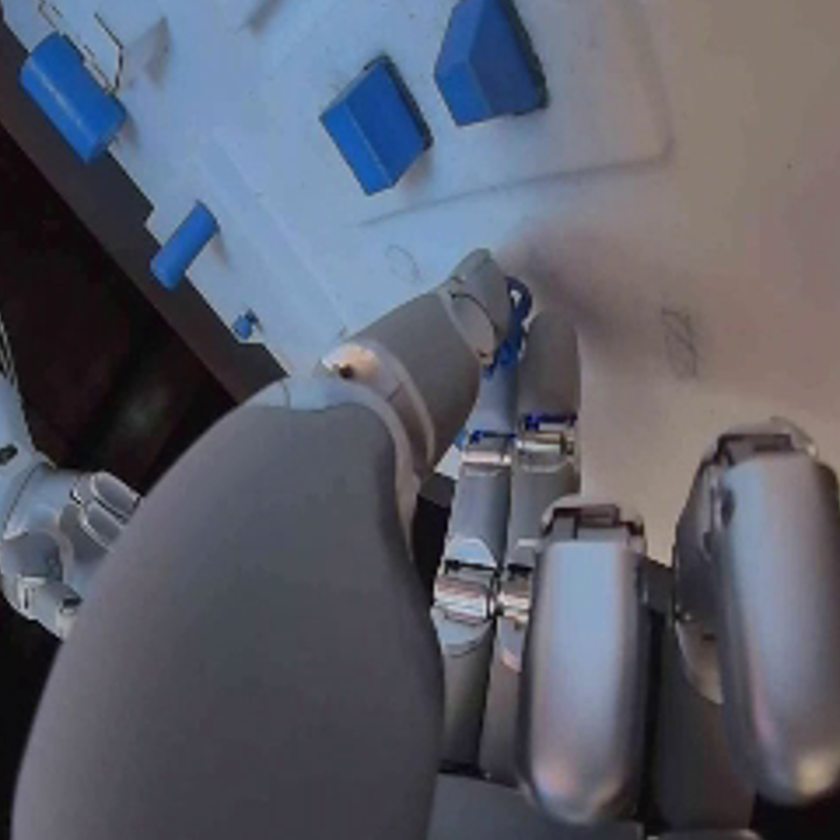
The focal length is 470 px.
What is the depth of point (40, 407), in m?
1.100
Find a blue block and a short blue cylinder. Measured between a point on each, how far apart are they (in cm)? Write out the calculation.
Blue block: pixel (372, 124), depth: about 9.8 cm
Short blue cylinder: pixel (180, 250), depth: about 20.5 cm
Offset in the image plane: about 10.0 cm
Depth offset = 20.5 - 9.8 = 10.7 cm
Straight-line distance = sqrt(offset in the image plane^2 + depth offset^2) = sqrt(10.0^2 + 10.7^2) = 14.6 cm
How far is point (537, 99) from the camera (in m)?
0.081
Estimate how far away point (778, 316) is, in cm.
8.2
